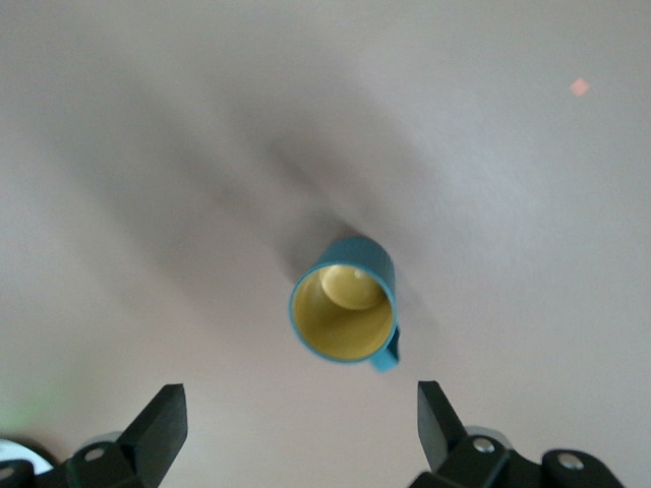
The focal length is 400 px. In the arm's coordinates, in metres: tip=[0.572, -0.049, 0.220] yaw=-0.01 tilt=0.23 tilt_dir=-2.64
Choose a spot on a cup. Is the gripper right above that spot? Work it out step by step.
Cup: pixel (345, 310)
Where the gripper would land: (360, 257)
Error right in the picture: about -0.013 m
Error up in the picture: about -0.049 m
Picture right, in the arm's axes = (cos(yaw), sin(yaw)) = (cos(-0.01), sin(-0.01)) = (1.000, -0.010)
Picture up, in the arm's axes = (-sin(yaw), cos(yaw)) = (0.010, 1.000)
Move = error right * picture right + error up * picture up = -0.013 * (1.000, -0.010) + (-0.049) * (0.010, 1.000) = (-0.013, -0.049) m
Goal = tip + move = (0.572, -0.049) + (-0.013, -0.049) = (0.559, -0.098) m
Distance to move = sqrt((-0.013)^2 + (-0.049)^2) = 0.051 m
Lined up (within 0.02 m)? 0.051 >= 0.02, so no
